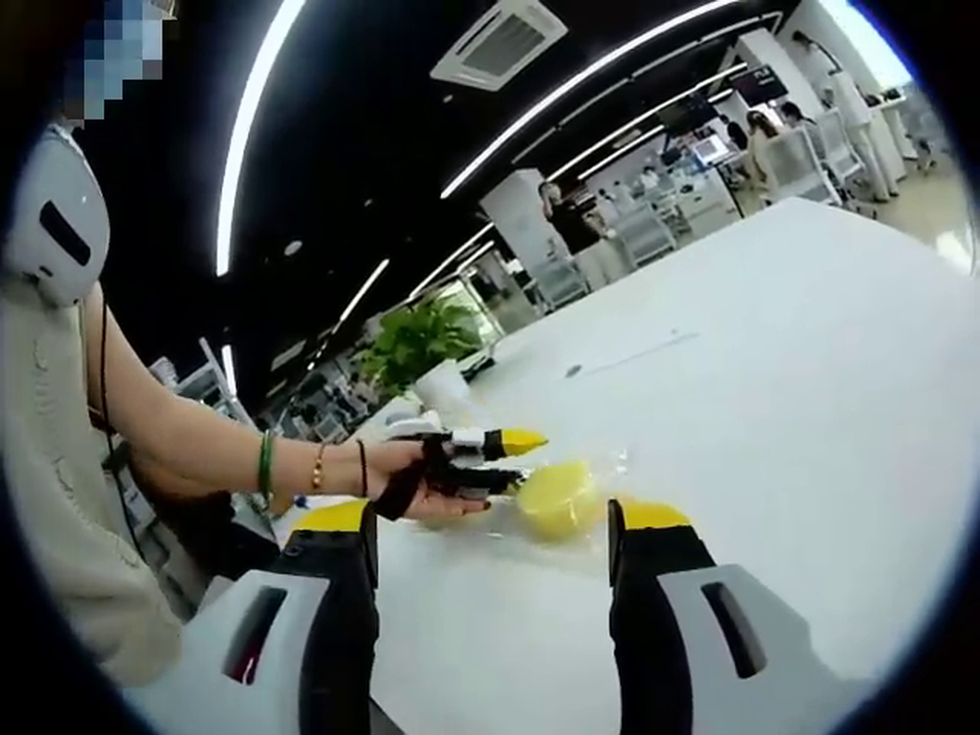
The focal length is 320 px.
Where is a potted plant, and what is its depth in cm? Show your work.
Pixel: (423, 337)
Endpoints: (407, 388), (439, 300)
Span in the image = √((439 − 407)² + (388 − 300)²) = 94 px
Real span ≈ 27.2 cm
Depth = focal length × real span ÷ span in the image = 320 × 27.2 ÷ 94 = 92.6 cm
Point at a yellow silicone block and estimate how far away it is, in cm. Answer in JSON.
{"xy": [559, 501], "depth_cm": 26.8}
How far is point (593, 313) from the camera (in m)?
0.887
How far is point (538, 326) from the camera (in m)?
1.215
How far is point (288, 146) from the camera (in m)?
1.716
